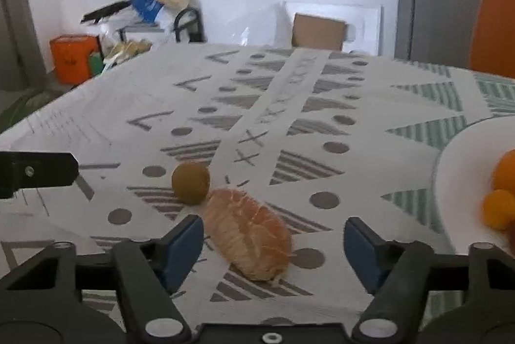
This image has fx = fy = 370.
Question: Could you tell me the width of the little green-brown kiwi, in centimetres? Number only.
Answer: 2.6

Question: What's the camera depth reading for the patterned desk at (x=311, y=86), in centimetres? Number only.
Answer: 36.6

